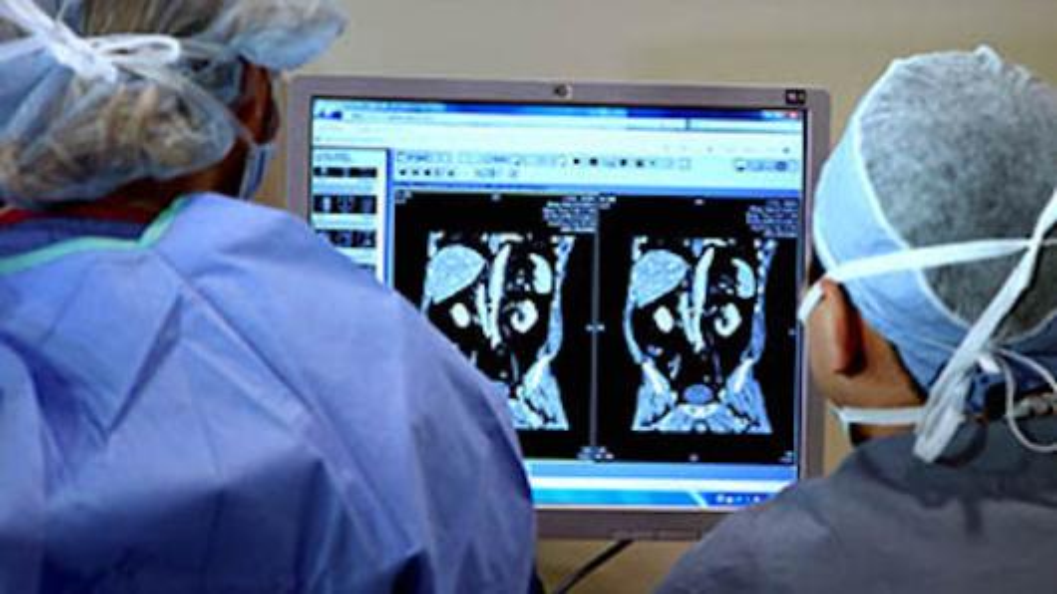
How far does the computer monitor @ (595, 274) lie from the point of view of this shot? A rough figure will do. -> approximately 167 centimetres
